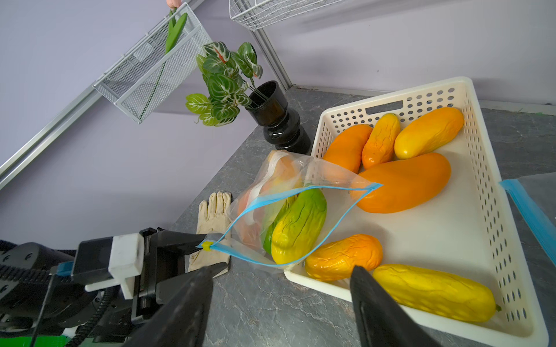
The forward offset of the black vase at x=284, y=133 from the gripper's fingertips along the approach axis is 39.1 cm.
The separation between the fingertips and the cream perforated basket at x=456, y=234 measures 30.4 cm.
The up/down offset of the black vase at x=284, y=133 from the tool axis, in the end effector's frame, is 4.8 cm down.
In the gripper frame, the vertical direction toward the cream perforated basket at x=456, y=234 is down.
